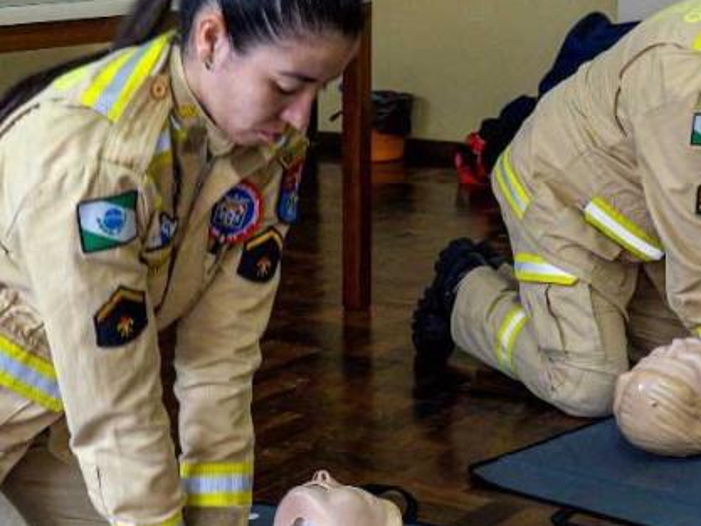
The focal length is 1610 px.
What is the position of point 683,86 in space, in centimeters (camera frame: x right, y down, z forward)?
(58, -31, 284)

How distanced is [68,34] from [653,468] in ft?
4.60

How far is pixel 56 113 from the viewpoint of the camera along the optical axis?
5.54 feet

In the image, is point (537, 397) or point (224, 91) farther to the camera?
point (537, 397)

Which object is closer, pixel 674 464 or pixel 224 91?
pixel 224 91

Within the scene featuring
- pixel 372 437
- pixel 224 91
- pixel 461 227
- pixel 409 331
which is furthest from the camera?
pixel 461 227

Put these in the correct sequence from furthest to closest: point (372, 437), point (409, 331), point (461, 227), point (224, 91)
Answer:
point (461, 227) → point (409, 331) → point (372, 437) → point (224, 91)

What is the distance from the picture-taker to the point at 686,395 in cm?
275

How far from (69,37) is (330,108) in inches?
143

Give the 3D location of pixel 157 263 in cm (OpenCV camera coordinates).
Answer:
(-21, 0, 179)

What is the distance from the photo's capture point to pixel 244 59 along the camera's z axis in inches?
66.0

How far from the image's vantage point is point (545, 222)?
3.22 m

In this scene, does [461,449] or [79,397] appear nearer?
[79,397]

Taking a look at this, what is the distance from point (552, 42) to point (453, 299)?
2.83m

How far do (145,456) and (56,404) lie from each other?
0.19 metres

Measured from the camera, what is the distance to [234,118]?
173 centimetres

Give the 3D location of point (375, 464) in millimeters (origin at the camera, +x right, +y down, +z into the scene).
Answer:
(45, 357, 2851)

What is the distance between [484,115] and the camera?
6.31m

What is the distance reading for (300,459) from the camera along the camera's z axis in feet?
9.44

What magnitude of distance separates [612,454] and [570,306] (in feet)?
1.31

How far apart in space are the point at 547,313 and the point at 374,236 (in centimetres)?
173

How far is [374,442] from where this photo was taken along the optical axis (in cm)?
297

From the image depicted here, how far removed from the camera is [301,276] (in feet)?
14.2
